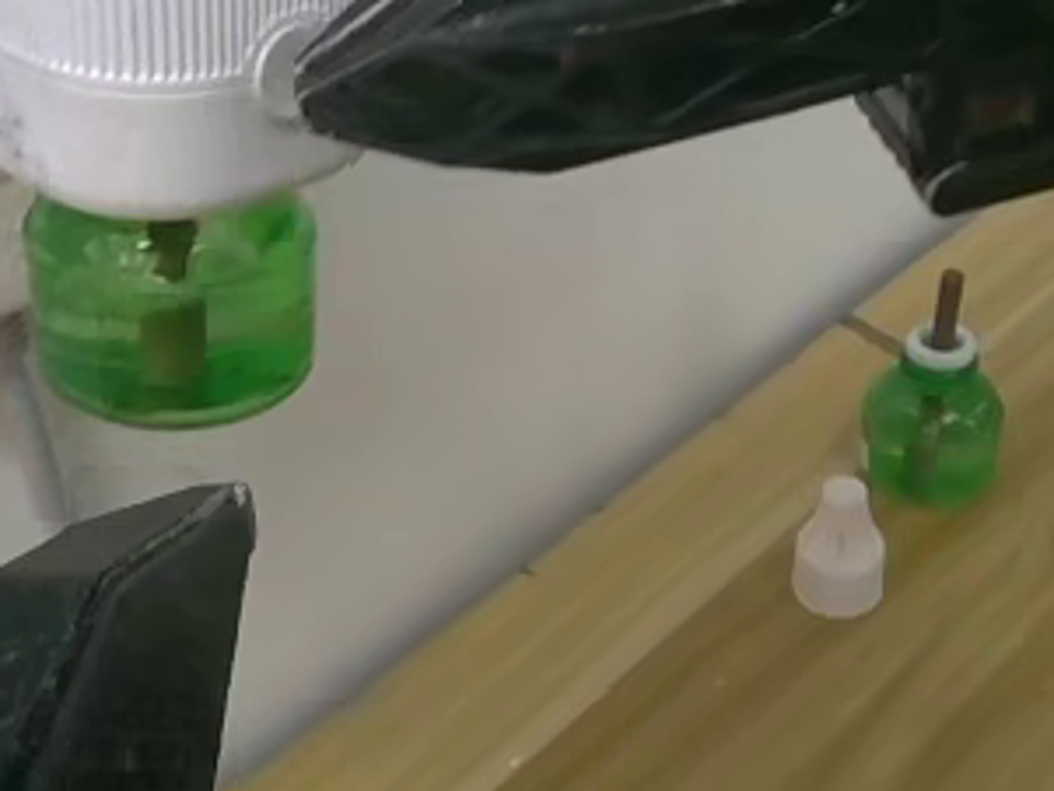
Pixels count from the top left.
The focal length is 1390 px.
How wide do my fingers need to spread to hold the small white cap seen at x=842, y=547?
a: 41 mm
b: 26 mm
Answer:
b
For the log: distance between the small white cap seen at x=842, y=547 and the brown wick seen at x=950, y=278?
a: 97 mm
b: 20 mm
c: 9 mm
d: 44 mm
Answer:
a
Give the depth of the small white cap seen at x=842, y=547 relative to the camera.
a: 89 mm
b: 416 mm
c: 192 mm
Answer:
b
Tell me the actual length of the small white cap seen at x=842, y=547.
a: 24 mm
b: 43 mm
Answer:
b
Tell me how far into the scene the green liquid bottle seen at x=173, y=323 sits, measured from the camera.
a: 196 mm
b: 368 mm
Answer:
a
